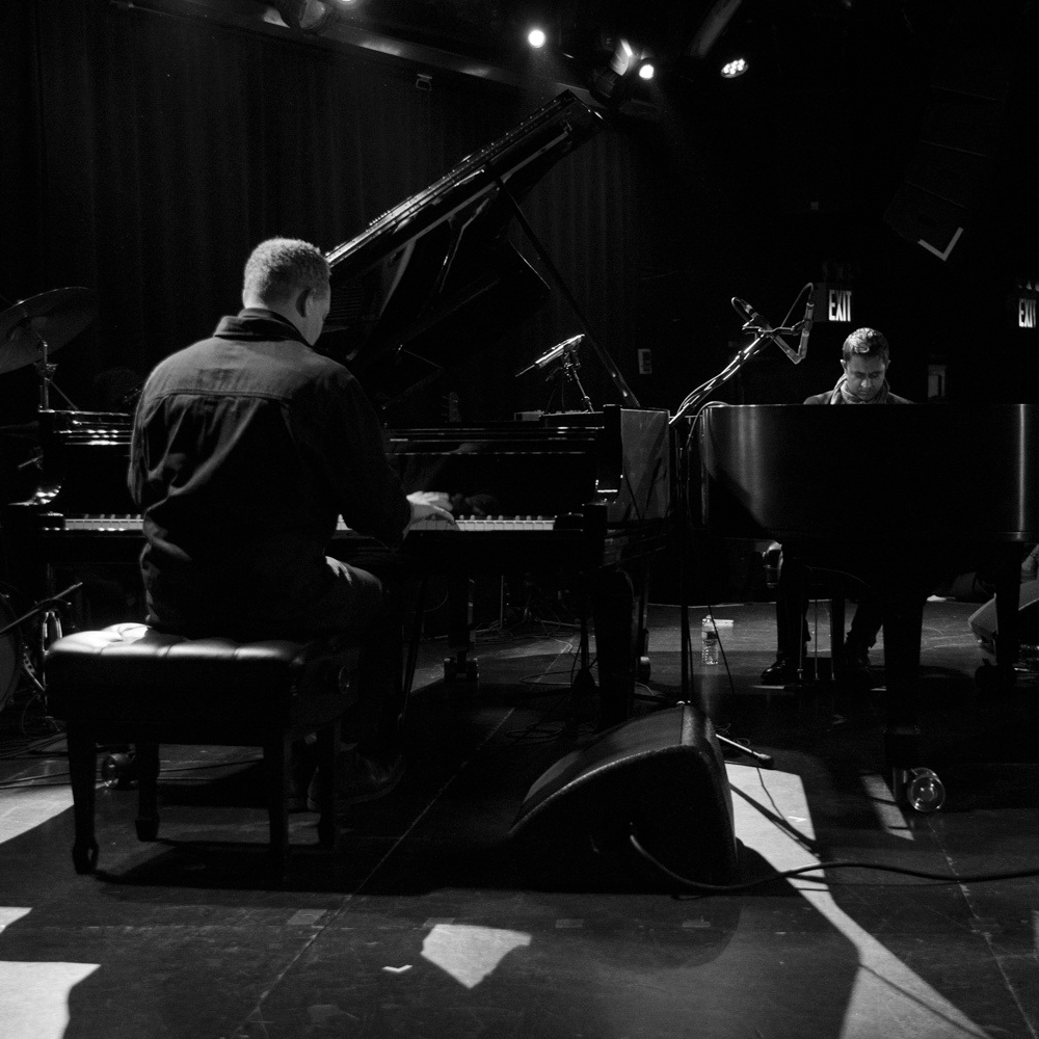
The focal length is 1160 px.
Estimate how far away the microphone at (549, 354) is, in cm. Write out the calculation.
Edges: (514, 375), (582, 341)
Real span across the line of sight ≈ 29.7 cm
Span in pixels = √((582 - 514)² + (375 - 341)²) = 76 px
Distance = focal length · real span / span in pixels = 1160 · 29.7 / 76 = 453.3 cm
